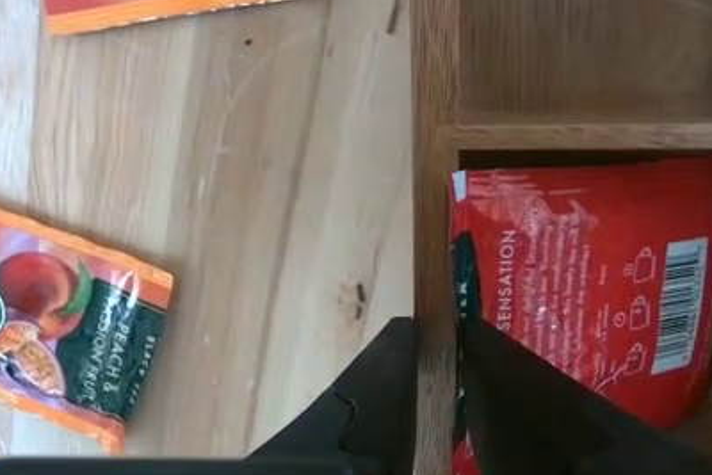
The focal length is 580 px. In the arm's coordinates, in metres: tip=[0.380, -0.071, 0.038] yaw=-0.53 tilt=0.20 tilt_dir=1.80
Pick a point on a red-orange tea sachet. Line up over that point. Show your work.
Red-orange tea sachet: pixel (611, 306)
Going straight down, the gripper lands at: (446, 270)
Error right in the image: about 0.034 m
Error up in the image: about 0.004 m
Image right, in the arm's axes = (cos(yaw), sin(yaw)) = (cos(-0.53), sin(-0.53)) = (0.863, -0.506)
Image up, in the arm's axes = (-sin(yaw), cos(yaw)) = (0.506, 0.863)
Move = error right * image right + error up * image up = 0.034 * (0.863, -0.506) + 0.004 * (0.506, 0.863) = (0.031, -0.014) m
Goal = tip + move = (0.380, -0.071) + (0.031, -0.014) = (0.411, -0.085) m
Length of the move = sqrt(0.031^2 + (-0.014)^2) = 0.034 m
Lined up before the move (within 0.02 m)? 0.034 >= 0.02, so no
